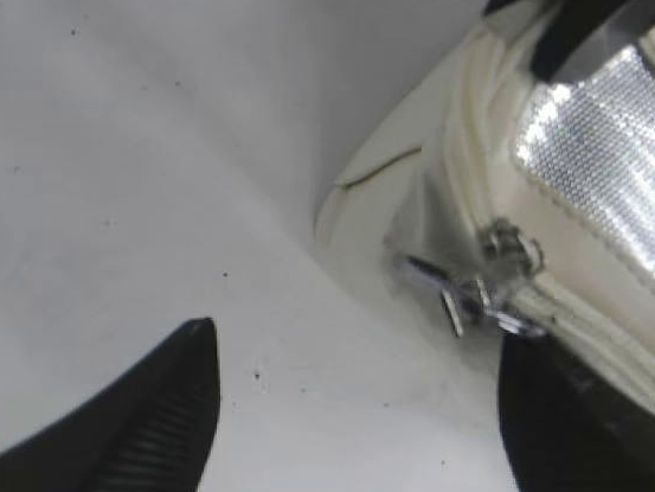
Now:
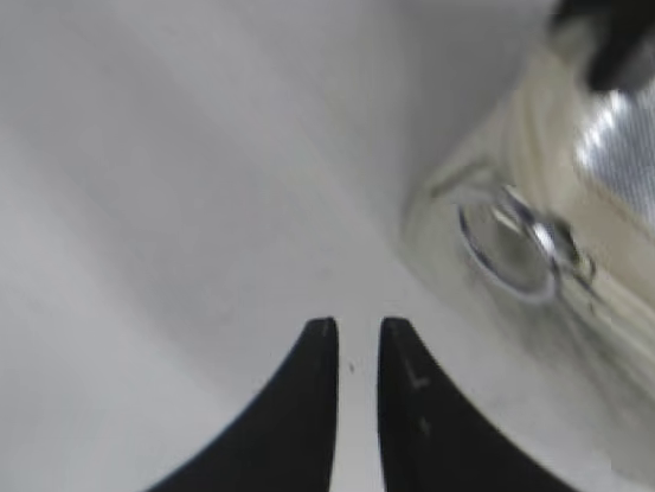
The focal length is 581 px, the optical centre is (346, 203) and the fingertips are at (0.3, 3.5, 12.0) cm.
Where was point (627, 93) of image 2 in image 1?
[571, 82]
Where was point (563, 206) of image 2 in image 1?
[506, 209]
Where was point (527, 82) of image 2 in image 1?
[466, 67]
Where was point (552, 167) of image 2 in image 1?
[493, 164]
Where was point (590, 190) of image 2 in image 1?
[532, 187]
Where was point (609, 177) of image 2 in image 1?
[551, 171]
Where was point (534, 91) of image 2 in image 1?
[474, 78]
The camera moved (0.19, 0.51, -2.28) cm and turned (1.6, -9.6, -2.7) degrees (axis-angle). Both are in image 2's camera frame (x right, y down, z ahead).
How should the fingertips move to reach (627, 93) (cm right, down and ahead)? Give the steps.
In image 1: (571, 82)
Lens distortion: small
Corrected for the turn = (571, 82) rotated by (-1.6, 9.6, 2.7) degrees = (696, 103)
Shift in x = 696 - 627 = 69 px
Pixels from centre = 696 - 346 = 350 px
Depth = (focal length * move right - pixels from centre * move ahead) / shift = (581 * 0.19 - 350 * (-2.28)) / 69 = (110.39 - (-798)) / 69 = 908.39 / 69 = 13.2 cm
Right of the camera = (x - centre x) * depth / focal length = (627 - 346) * 13.2 / 581 = 6.4 cm
Down from the camera = (y - centre y) * depth / focal length = (93 - 203) * 13.2 / 581 = -2.5 cm
Offset = (right, down, depth) - fingertips = (6.4, -2.5, 13.2) - (0.3, 3.5, 12.0) = (6.1, -6.0, 1.2) cm
Would closing now pinch that exact spot? no
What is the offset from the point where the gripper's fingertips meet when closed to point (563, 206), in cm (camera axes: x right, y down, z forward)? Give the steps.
In image 1: (506, 209)
Lens distortion: small
Corrected for the turn = (506, 209) rotated by (-1.6, 9.6, 2.7) degrees = (616, 237)
Shift in x = 616 - 563 = 53 px
Pixels from centre = 616 - 346 = 270 px
Depth = (focal length * move right - pixels from centre * move ahead) / shift = (581 * 0.19 - 270 * (-2.28)) / 53 = (110.39 - (-615.6)) / 53 = 725.99 / 53 = 13.7 cm
Right of the camera = (x - centre x) * depth / focal length = (563 - 346) * 13.7 / 581 = 5.1 cm
Down from the camera = (y - centre y) * depth / focal length = (206 - 203) * 13.7 / 581 = 0.1 cm
Offset = (right, down, depth) - fingertips = (5.1, 0.1, 13.7) - (0.3, 3.5, 12.0) = (4.8, -3.4, 1.7) cm
Would closing now pinch that exact spot? no
